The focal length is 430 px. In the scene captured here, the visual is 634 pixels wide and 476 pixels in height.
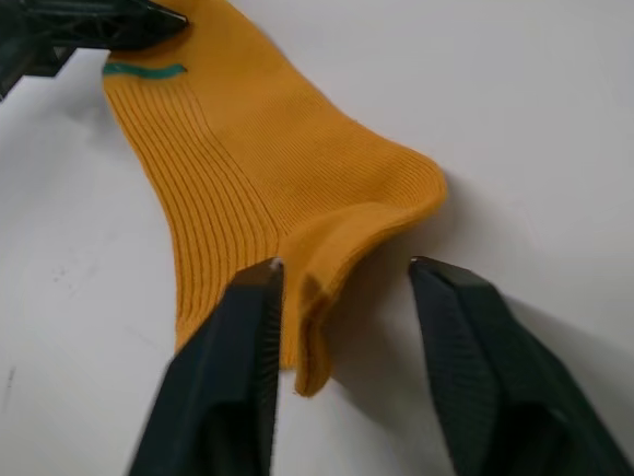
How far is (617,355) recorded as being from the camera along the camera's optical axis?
8.8cm

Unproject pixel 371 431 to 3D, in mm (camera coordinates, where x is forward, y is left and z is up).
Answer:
(99, -12, -45)

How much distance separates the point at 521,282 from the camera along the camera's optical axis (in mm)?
102

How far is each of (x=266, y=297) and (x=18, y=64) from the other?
204mm

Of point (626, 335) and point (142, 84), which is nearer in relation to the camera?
point (626, 335)

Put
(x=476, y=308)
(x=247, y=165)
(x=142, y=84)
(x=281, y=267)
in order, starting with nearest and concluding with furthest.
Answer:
(x=476, y=308), (x=281, y=267), (x=247, y=165), (x=142, y=84)

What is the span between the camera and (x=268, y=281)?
0.265 feet

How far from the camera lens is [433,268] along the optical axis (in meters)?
0.091

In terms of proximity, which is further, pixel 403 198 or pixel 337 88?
pixel 337 88

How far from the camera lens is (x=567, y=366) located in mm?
91

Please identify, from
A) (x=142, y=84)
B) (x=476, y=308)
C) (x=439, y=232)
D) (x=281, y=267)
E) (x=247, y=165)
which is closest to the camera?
(x=476, y=308)

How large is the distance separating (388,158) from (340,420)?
0.073m

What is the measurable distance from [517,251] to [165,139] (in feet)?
0.466

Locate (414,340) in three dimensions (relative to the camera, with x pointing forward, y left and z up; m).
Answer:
(0.104, -0.024, -0.025)

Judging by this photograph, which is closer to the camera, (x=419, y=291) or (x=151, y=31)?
(x=419, y=291)

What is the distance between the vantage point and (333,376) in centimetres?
10.7

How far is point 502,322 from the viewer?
0.069 meters

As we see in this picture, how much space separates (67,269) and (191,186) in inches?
3.08

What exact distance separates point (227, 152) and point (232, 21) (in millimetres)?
75

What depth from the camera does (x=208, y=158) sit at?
0.165 m

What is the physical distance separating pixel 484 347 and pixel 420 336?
0.133 ft

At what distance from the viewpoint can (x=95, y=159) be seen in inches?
8.77

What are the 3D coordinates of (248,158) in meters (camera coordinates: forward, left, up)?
(0.156, 0.025, 0.029)
